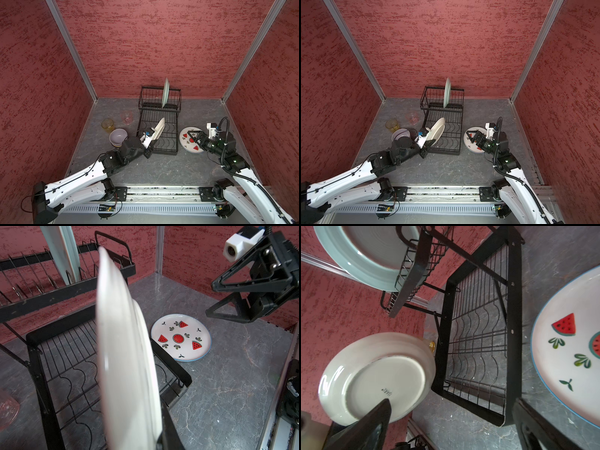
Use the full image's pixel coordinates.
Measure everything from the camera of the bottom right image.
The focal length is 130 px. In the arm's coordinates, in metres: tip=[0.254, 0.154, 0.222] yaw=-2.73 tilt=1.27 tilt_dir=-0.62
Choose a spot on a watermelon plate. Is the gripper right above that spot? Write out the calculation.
Watermelon plate: at (583, 342)
Where the gripper would land: (566, 405)
Error right in the image ≈ 0.054 m
Error up in the image ≈ 0.076 m
Image right, in the arm's axes = (cos(yaw), sin(yaw)) = (cos(-2.73), sin(-2.73)) = (-0.916, -0.400)
Image up, in the arm's axes = (-sin(yaw), cos(yaw)) = (0.400, -0.916)
Move = error right × image right + error up × image up = 0.054 × (-0.916, -0.400) + 0.076 × (0.400, -0.916) = (-0.019, -0.091) m
New position = tip + move = (0.254, 0.154) + (-0.019, -0.091) = (0.235, 0.063) m
Length of the move = √((-0.019)² + (-0.091)²) = 0.093 m
Lined up (within 0.02 m)? 0.093 ≥ 0.02, so no
